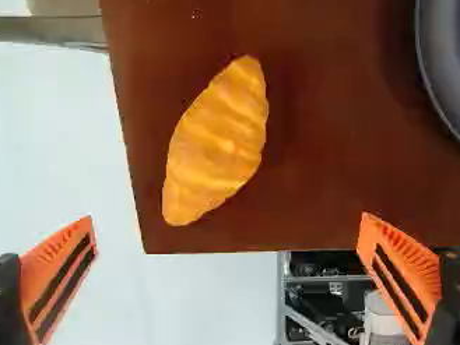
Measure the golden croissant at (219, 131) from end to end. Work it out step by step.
True size ≈ 12.1 cm
Endpoints: (203, 214), (233, 60)
Apparent size = √((233 − 203)² + (214 − 60)²) = 157 px
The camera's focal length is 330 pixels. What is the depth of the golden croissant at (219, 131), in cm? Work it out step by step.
Distance from the camera = focal length × true size ÷ apparent size = 330 × 12.1 ÷ 157 = 25.4 cm
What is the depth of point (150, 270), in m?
1.219
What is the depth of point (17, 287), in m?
0.121
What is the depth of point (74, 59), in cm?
105.4
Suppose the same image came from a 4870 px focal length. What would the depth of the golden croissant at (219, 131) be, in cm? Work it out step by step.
Distance from the camera = focal length × true size ÷ apparent size = 4870 × 12.1 ÷ 157 = 375.3 cm
